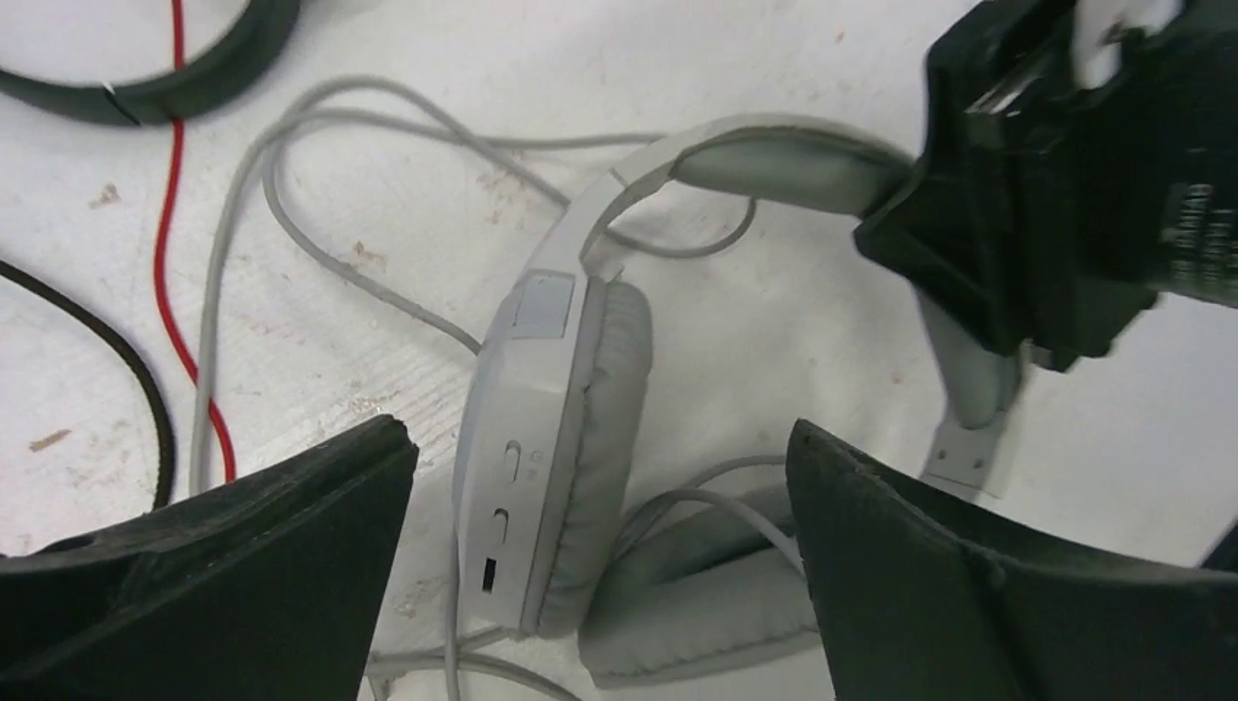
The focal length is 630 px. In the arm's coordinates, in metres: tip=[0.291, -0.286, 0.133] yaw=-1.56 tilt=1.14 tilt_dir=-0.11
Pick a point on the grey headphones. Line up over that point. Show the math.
Grey headphones: pixel (556, 393)
Where the gripper would land: (571, 442)
Offset right in the image ≈ -0.005 m
Offset up in the image ≈ 0.013 m
Image right, in the arm's axes = (cos(yaw), sin(yaw)) = (cos(-1.56), sin(-1.56)) = (0.011, -1.000)
Image up, in the arm's axes = (-sin(yaw), cos(yaw)) = (1.000, 0.011)
Move = offset right × image right + offset up × image up = -0.005 × (0.011, -1.000) + 0.013 × (1.000, 0.011) = (0.013, 0.005) m
New position = tip + move = (0.291, -0.286) + (0.013, 0.005) = (0.304, -0.281) m
Distance to move = √(0.013² + 0.005²) = 0.014 m
Lined up before moving (within 0.02 m)? 0.014 < 0.02, so yes
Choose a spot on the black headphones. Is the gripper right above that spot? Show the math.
Black headphones: pixel (156, 101)
Where the gripper would land: (571, 442)
Offset right in the image ≈ -0.149 m
Offset up in the image ≈ 0.129 m
Image right, in the arm's axes = (cos(yaw), sin(yaw)) = (cos(-1.56), sin(-1.56)) = (0.011, -1.000)
Image up, in the arm's axes = (-sin(yaw), cos(yaw)) = (1.000, 0.011)
Move = offset right × image right + offset up × image up = -0.149 × (0.011, -1.000) + 0.129 × (1.000, 0.011) = (0.127, 0.150) m
New position = tip + move = (0.291, -0.286) + (0.127, 0.150) = (0.418, -0.136) m
Distance to move = √(0.127² + 0.150²) = 0.197 m
Lined up (within 0.02 m)? 0.197 ≥ 0.02, so no
